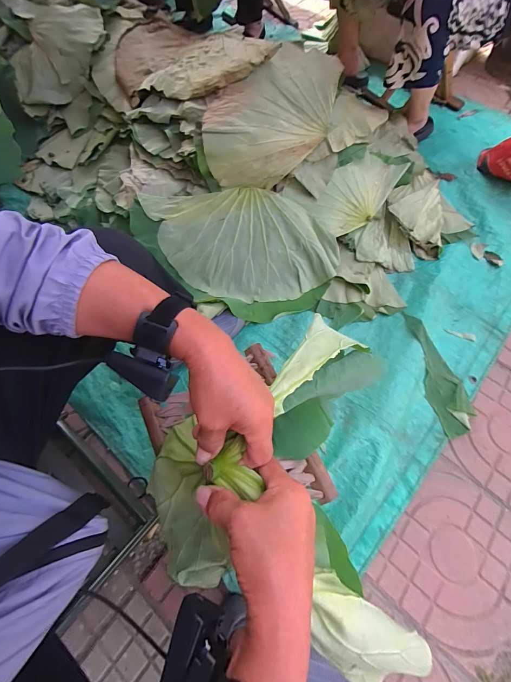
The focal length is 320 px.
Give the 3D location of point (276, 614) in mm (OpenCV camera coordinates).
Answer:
(13, 187, 257)

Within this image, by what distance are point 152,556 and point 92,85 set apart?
1.450 metres

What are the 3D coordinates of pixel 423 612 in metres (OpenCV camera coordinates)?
(0.319, 0.507, 0.715)

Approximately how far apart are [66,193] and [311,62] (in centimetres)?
88.3

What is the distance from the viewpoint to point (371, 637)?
1.325 ft

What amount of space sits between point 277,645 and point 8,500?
30.7 centimetres

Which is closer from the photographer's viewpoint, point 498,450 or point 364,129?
point 498,450

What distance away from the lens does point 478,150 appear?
3.625 ft

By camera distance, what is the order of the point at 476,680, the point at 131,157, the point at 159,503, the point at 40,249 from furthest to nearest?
1. the point at 131,157
2. the point at 476,680
3. the point at 159,503
4. the point at 40,249

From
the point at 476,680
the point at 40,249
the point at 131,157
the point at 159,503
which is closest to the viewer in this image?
the point at 40,249

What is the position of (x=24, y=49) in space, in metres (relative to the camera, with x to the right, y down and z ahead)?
(-0.815, -1.026, 0.940)

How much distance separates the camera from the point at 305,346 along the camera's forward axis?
477 millimetres

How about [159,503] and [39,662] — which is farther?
[159,503]

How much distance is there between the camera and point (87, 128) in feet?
3.388

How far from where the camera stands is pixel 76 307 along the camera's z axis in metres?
0.294

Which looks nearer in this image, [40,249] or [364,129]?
[40,249]

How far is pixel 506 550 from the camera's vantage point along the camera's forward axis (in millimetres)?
753

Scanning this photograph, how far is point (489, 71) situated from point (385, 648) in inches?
73.96

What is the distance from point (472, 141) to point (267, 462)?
4.618ft

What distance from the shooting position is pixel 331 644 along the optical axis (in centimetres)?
39.3

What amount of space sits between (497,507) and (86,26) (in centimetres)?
182.9

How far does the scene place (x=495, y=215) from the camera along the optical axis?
3.277ft

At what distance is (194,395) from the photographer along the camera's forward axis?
0.310 metres
